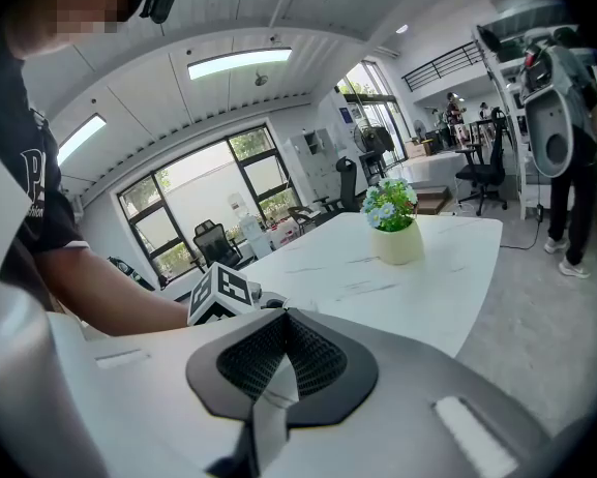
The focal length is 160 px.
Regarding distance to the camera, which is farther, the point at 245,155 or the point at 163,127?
the point at 245,155

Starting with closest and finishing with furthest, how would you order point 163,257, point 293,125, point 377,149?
point 163,257 → point 293,125 → point 377,149

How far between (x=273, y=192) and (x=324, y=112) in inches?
96.08

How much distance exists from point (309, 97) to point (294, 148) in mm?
1727

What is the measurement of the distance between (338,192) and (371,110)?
3.94 metres

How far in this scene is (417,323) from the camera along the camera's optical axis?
193 millimetres

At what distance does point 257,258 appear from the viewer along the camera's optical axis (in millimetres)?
3008

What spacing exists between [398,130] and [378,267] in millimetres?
7002

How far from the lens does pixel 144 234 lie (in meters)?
2.37

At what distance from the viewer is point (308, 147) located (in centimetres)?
270.0

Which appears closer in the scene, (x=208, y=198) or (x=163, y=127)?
(x=163, y=127)

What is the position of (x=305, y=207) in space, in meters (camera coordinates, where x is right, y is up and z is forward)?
(0.137, 0.588, 2.861)

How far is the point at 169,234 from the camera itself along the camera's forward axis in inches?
101.71

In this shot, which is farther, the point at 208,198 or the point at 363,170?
the point at 363,170

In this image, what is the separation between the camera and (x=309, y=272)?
0.46 metres

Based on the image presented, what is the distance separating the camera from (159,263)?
2.58m

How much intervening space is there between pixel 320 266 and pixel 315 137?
3.05 meters

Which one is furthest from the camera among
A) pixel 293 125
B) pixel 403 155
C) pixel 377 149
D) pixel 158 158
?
pixel 403 155

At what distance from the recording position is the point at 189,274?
8.493 ft

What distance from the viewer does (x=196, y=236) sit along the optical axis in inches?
83.20

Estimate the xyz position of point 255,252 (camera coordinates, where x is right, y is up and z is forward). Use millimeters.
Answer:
(-811, -264, 2841)

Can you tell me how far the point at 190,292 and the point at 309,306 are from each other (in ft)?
10.73

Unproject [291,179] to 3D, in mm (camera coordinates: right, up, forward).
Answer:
(-157, 1347, 3377)
